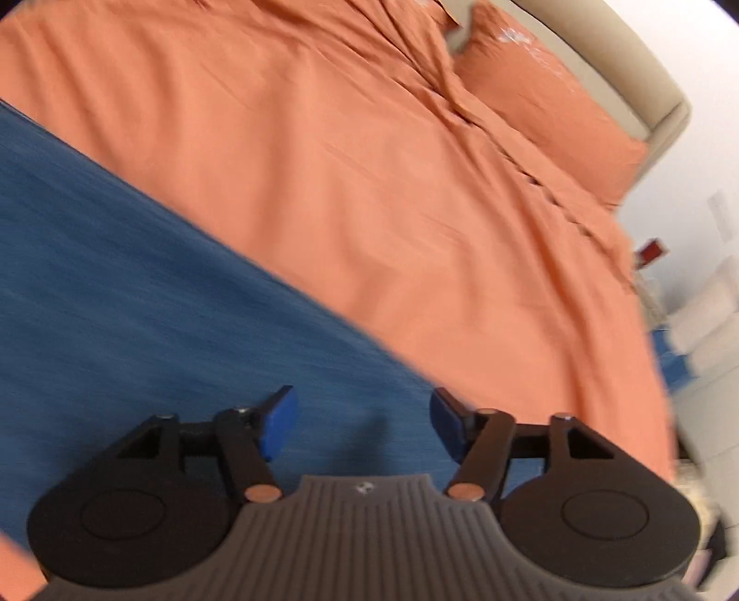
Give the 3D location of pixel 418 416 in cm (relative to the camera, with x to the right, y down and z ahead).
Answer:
(3.6, 7.0, 22.1)

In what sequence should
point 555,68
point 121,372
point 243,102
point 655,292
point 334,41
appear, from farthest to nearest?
1. point 655,292
2. point 555,68
3. point 334,41
4. point 243,102
5. point 121,372

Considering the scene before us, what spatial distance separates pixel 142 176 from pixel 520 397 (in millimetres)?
362

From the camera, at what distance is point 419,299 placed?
0.904ft

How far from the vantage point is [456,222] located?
37.0cm

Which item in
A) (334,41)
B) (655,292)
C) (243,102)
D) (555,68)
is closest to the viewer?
(243,102)

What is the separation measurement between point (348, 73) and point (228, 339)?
1.611ft

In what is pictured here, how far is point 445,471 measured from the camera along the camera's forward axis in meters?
0.208

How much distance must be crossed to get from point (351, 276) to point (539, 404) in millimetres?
208

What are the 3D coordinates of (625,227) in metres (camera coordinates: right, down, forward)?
(1.089, -0.349, 1.112)

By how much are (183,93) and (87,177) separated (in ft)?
0.502

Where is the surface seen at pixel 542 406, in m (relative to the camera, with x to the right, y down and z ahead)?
(0.166, 0.090, 0.285)

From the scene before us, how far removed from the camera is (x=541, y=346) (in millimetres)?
325

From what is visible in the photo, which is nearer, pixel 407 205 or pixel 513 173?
pixel 407 205

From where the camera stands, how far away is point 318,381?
7.81 inches

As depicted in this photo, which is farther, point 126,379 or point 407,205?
point 407,205

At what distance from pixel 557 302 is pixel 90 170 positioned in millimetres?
481

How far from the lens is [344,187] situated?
0.311 metres

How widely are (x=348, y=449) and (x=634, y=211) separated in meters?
1.495

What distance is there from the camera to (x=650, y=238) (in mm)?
1109

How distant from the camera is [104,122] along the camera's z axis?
0.211 m

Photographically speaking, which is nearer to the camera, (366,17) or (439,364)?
(439,364)

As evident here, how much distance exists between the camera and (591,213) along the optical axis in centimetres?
68.4
